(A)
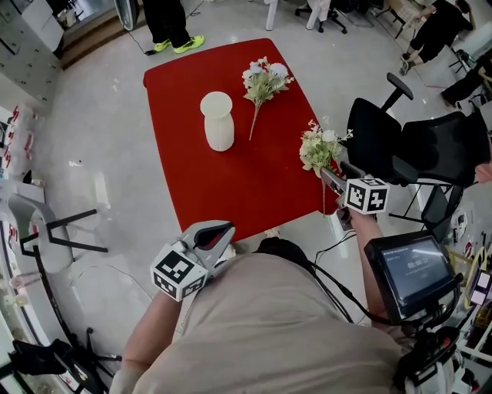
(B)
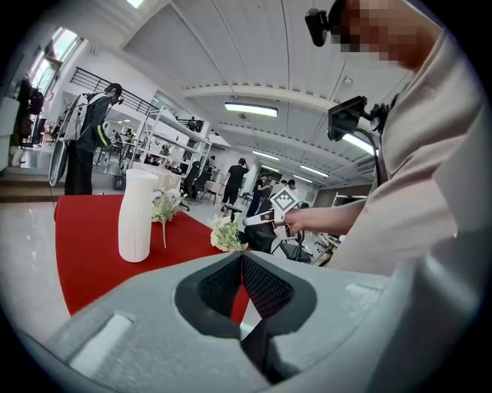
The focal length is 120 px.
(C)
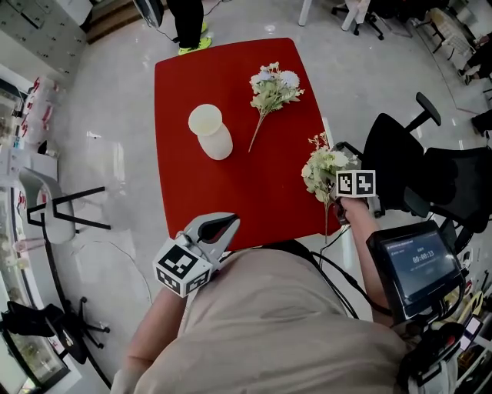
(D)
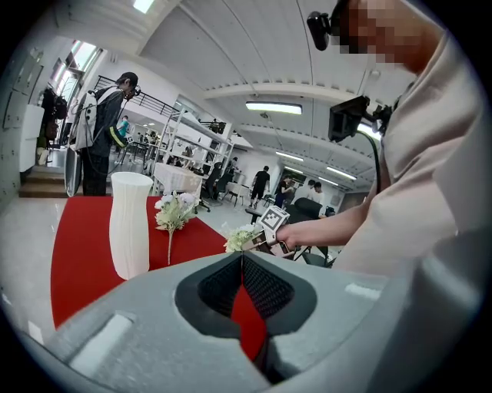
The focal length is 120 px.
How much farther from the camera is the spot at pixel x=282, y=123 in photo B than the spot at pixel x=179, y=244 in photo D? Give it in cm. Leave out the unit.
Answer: 237
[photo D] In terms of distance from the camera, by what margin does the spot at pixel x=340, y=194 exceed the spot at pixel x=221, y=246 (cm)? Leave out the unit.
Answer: 399
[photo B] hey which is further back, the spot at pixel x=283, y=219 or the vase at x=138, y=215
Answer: spot at pixel x=283, y=219
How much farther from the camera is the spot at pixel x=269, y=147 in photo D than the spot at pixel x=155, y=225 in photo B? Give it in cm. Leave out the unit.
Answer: 448
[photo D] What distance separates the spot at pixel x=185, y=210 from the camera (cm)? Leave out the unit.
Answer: 44
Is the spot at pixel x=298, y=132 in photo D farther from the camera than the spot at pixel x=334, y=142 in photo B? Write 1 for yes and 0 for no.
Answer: 1
